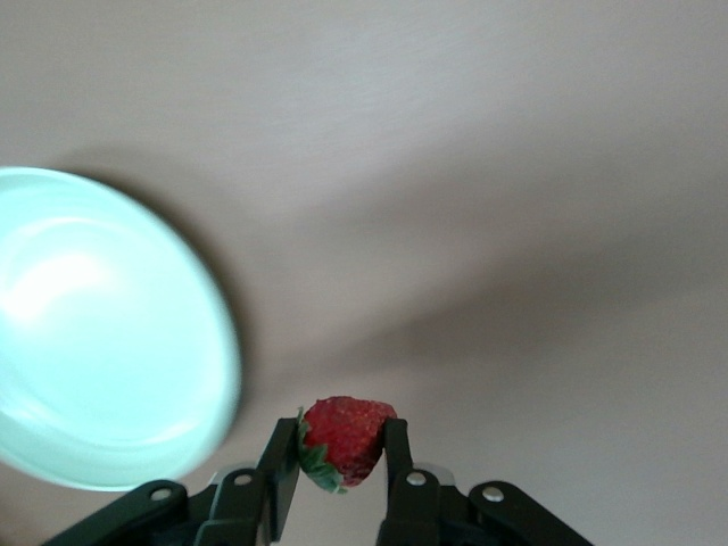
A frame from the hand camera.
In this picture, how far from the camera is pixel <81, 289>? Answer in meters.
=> ~0.259 m
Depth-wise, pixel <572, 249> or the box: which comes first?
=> no box visible
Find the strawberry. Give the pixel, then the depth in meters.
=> <344, 437>, 0.146 m
